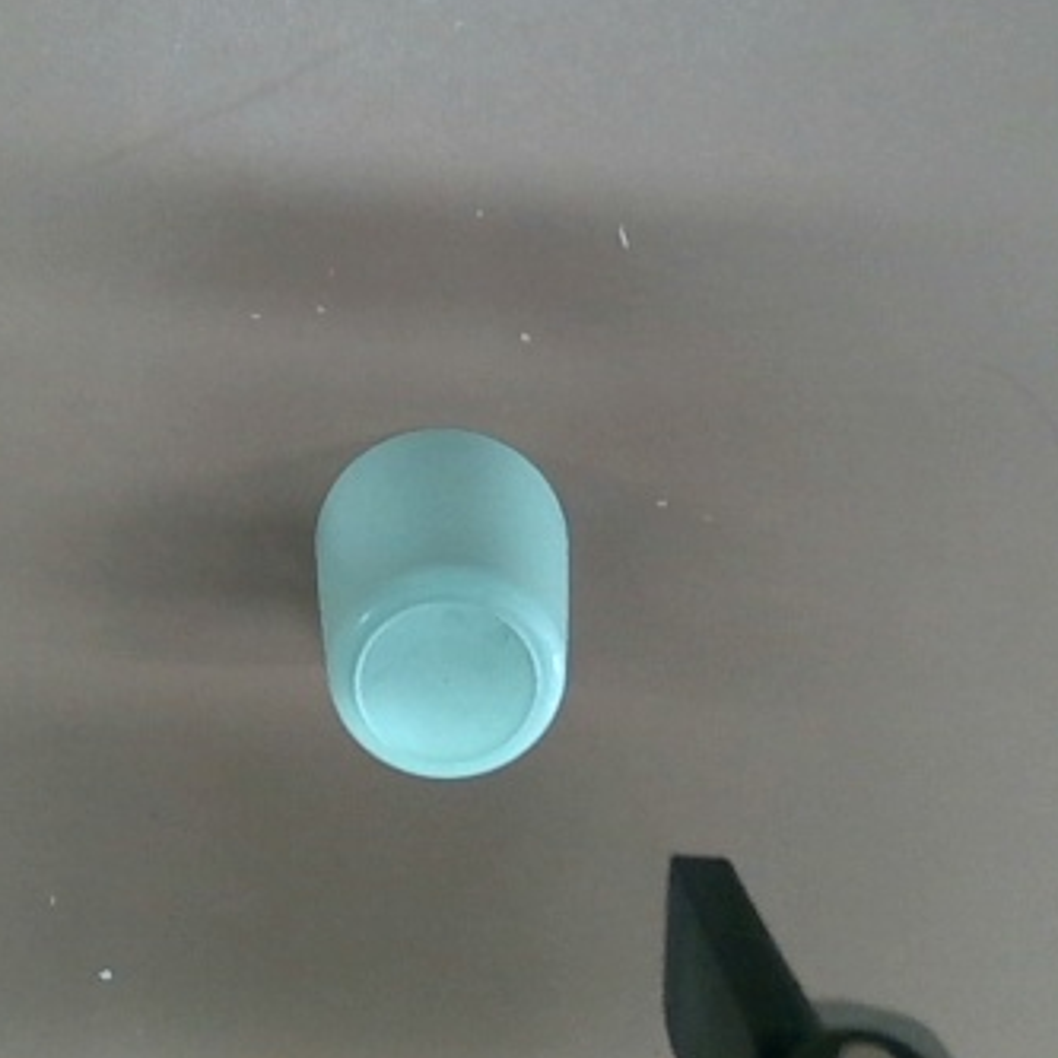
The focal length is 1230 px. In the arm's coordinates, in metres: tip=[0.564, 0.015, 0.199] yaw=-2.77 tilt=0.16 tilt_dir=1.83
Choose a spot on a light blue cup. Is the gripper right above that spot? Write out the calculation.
Light blue cup: at (443, 529)
Going straight down, the gripper lands at: (365, 464)
Gap right in the picture ≈ 0.021 m
Gap up in the picture ≈ -0.004 m
Picture right, in the arm's axes = (cos(yaw), sin(yaw)) = (cos(-2.77), sin(-2.77)) = (-0.932, -0.363)
Picture up, in the arm's axes = (-sin(yaw), cos(yaw)) = (0.363, -0.932)
Move = gap right × picture right + gap up × picture up = 0.021 × (-0.932, -0.363) + (-0.004) × (0.363, -0.932) = (-0.021, -0.004) m
Goal = tip + move = (0.564, 0.015) + (-0.021, -0.004) = (0.543, 0.011) m
Length of the move = √((-0.021)² + (-0.004)²) = 0.021 m
Lined up (within 0.02 m)? 0.021 ≥ 0.02, so no
